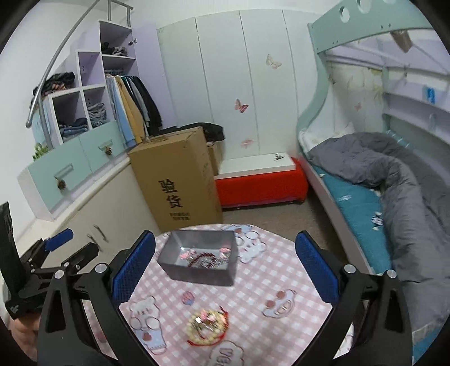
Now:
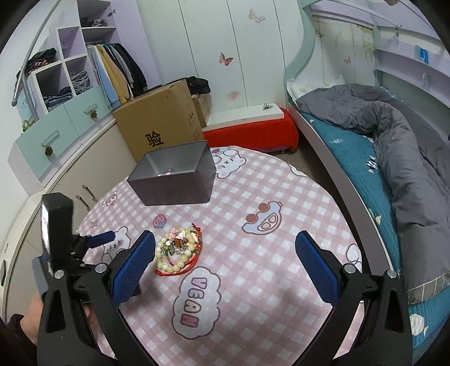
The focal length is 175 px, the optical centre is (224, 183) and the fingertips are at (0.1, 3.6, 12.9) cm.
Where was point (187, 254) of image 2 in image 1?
[216, 332]
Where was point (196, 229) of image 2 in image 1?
[224, 312]
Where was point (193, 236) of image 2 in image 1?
[221, 318]
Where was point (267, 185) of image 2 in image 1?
[284, 273]
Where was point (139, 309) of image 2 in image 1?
out of view
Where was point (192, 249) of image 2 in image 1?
[221, 328]
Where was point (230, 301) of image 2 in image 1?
[250, 365]
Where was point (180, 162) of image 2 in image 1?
[204, 237]
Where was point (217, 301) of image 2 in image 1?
[240, 365]
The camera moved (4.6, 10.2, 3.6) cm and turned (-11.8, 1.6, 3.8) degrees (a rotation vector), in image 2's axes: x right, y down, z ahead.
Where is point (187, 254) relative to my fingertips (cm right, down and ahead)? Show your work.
In image 1: (216, 332)
Lens distortion: too large to triangulate
Depth ≈ 21.6 cm
Right of the camera ≈ -4.9 cm
Down from the camera ≈ 9.5 cm
Offset = (right, down, depth) - fingertips = (-4.9, 9.5, 21.6) - (0.1, 3.6, 12.9) = (-5.0, 5.9, 8.7) cm
Would the fingertips close on that exact spot? no
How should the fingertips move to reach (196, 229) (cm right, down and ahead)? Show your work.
In image 1: (224, 312)
Lens distortion: too large to triangulate
Depth ≈ 24.6 cm
Right of the camera ≈ -4.1 cm
Down from the camera ≈ 6.7 cm
Offset = (right, down, depth) - fingertips = (-4.1, 6.7, 24.6) - (0.1, 3.6, 12.9) = (-4.2, 3.1, 11.7) cm
Would the fingertips close on that exact spot? no
